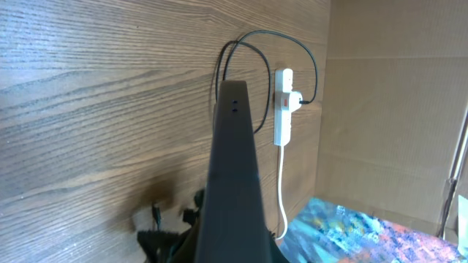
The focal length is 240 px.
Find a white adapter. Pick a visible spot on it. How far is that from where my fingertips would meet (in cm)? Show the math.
Where the fingertips would meet: pixel (232, 215), depth: about 9.5 cm
White adapter: pixel (288, 98), depth: about 58.9 cm
Forward = object depth - fingertip depth = 58.9 - 9.5 = 49.4 cm
Right of the fingertips: about 13.4 cm
Down from the fingertips: about -11.7 cm
Total distance = sqrt(forward^2 + right^2 + down^2) = sqrt(49.4^2 + 13.4^2 + (-11.7)^2) = 52.5 cm
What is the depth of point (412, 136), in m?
0.785
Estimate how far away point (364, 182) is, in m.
0.904
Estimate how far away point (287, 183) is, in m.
0.792
